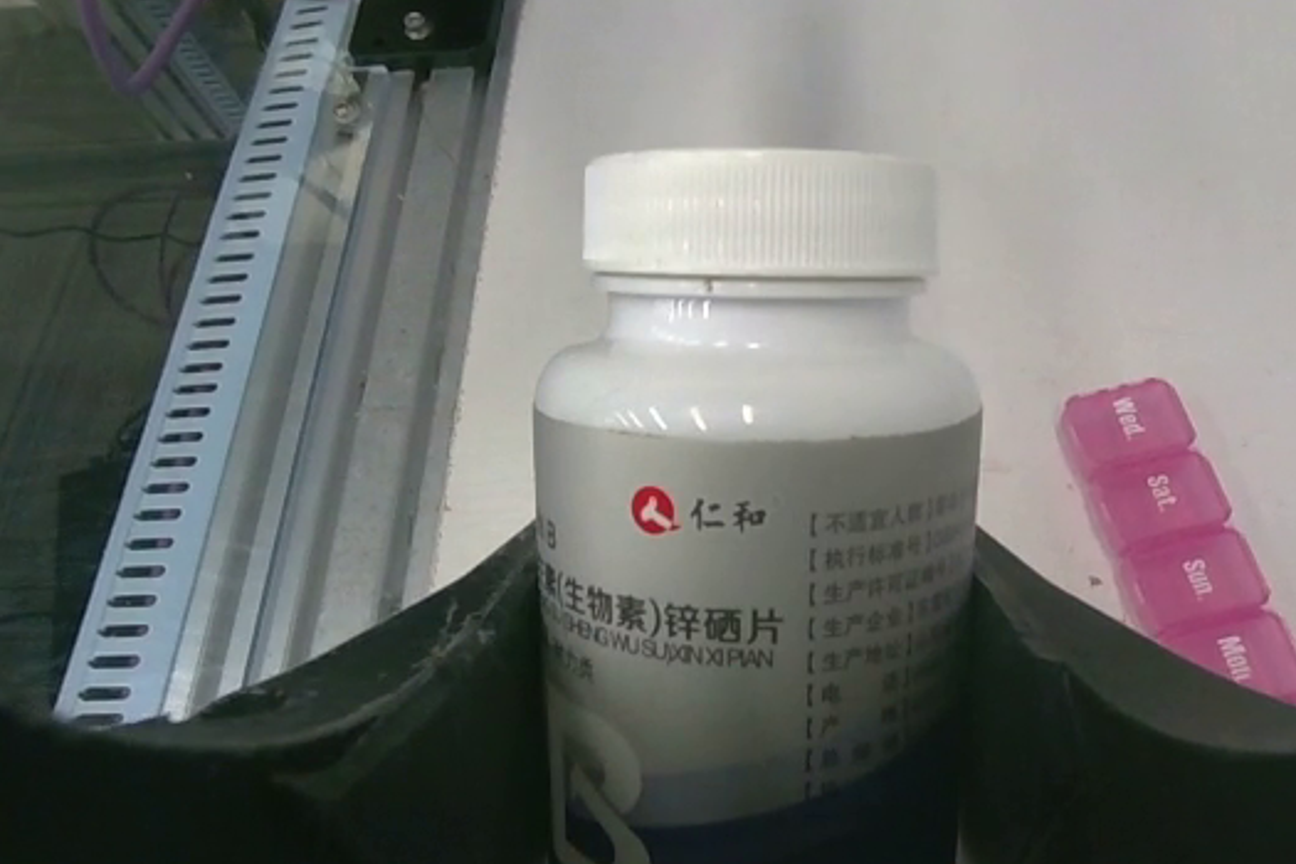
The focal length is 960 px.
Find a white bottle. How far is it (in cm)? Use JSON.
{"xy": [759, 450], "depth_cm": 8.8}
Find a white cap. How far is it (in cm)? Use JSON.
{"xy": [744, 216], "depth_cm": 9.0}
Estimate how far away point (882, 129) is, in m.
0.425
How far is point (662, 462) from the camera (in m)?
0.090
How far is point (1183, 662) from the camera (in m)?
0.088
